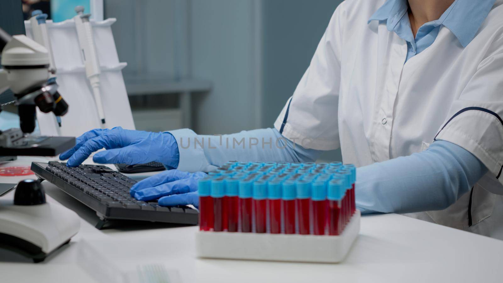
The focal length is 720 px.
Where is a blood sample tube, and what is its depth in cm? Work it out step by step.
Pixel: (335, 205)
Edge pixels: (334, 235), (336, 178)
Apparent span = sqrt((336 - 334)^2 + (235 - 178)^2) = 57 px
Actual span ≈ 6.7 cm
Distance = focal length * actual span / apparent span = 720 * 6.7 / 57 = 84.6 cm
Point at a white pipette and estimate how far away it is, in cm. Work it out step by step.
Pixel: (89, 57)
Edge pixels: (79, 6), (103, 128)
Apparent span = sqrt((103 - 79)^2 + (128 - 6)^2) = 124 px
Actual span ≈ 26.8 cm
Distance = focal length * actual span / apparent span = 720 * 26.8 / 124 = 155.6 cm
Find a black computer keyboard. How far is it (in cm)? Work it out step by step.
Pixel: (109, 194)
Edge pixels: (32, 165), (196, 223)
Apparent span = sqrt((196 - 32)^2 + (223 - 165)^2) = 174 px
Actual span ≈ 24.4 cm
Distance = focal length * actual span / apparent span = 720 * 24.4 / 174 = 101.0 cm
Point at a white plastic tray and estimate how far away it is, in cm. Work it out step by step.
Pixel: (277, 245)
Edge pixels: (196, 246), (354, 241)
Apparent span = sqrt((354 - 196)^2 + (246 - 241)^2) = 158 px
Actual span ≈ 18.9 cm
Distance = focal length * actual span / apparent span = 720 * 18.9 / 158 = 86.1 cm
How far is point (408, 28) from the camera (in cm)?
129.3
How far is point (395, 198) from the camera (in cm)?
102.1
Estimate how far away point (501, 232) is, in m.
1.219
